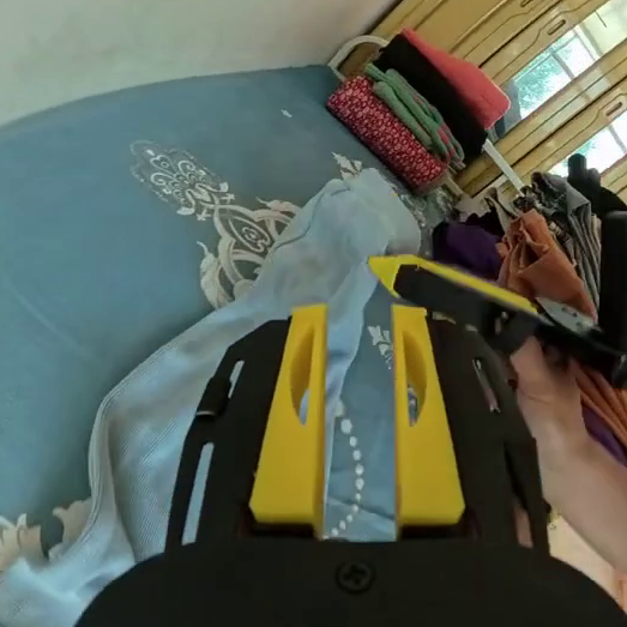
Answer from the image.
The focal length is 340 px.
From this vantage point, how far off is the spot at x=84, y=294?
Estimated at 216 millimeters.
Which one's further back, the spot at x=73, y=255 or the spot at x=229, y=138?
The spot at x=229, y=138.
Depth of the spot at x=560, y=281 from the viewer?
Roughly 262 millimeters.
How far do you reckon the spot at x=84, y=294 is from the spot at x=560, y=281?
Estimated: 401 millimeters.
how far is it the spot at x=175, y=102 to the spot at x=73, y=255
My estimate is 298 millimeters.
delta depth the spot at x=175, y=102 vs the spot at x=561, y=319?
About 215 millimeters further away.
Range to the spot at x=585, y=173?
452 millimeters from the camera.
